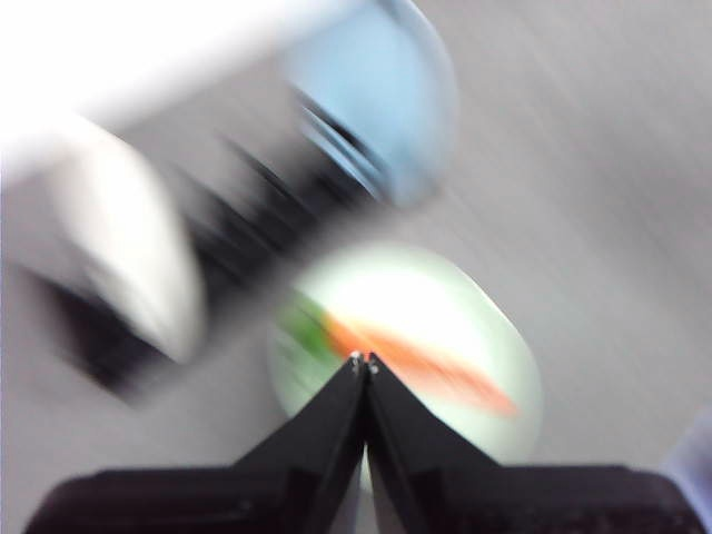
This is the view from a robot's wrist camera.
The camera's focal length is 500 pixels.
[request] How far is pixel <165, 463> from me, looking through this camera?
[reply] 44.7 centimeters
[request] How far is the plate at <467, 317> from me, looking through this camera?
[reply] 49.4 centimeters
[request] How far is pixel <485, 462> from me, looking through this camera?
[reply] 7.8 centimeters
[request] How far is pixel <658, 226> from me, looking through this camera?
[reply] 57.3 centimeters
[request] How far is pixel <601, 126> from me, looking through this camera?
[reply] 63.8 centimeters
